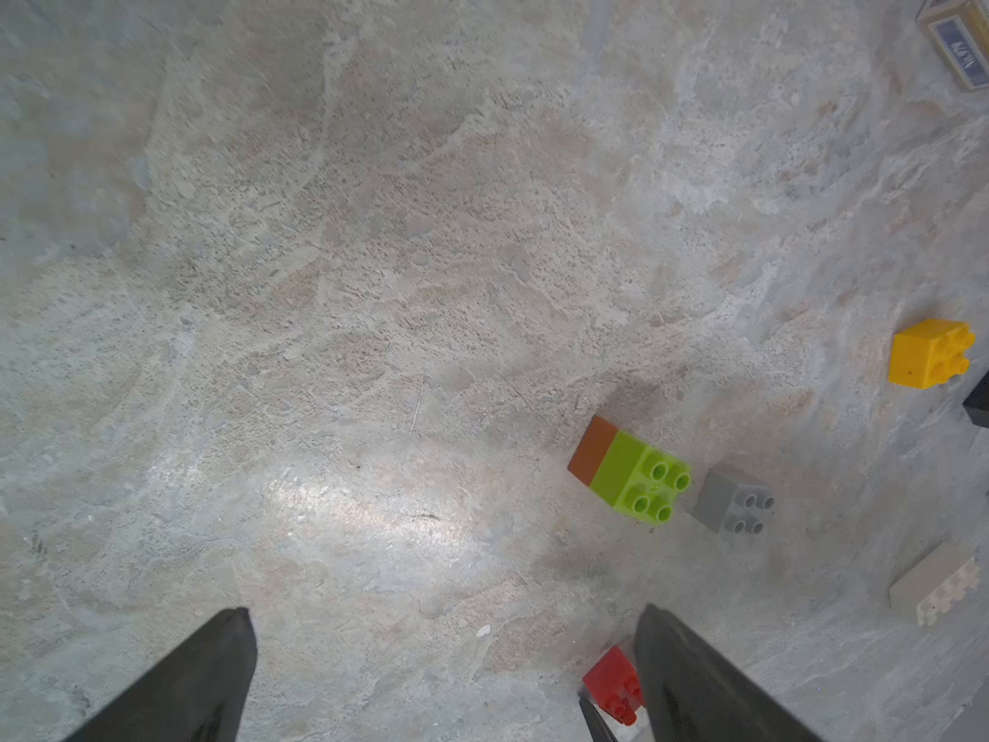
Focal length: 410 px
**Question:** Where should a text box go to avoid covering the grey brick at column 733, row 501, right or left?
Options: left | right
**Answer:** left

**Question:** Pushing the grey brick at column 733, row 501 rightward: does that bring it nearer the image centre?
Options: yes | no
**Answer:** no

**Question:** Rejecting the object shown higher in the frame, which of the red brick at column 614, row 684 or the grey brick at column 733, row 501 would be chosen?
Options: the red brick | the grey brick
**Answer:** the red brick

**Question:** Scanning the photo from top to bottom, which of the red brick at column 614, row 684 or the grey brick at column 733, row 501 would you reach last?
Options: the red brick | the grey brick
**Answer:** the red brick

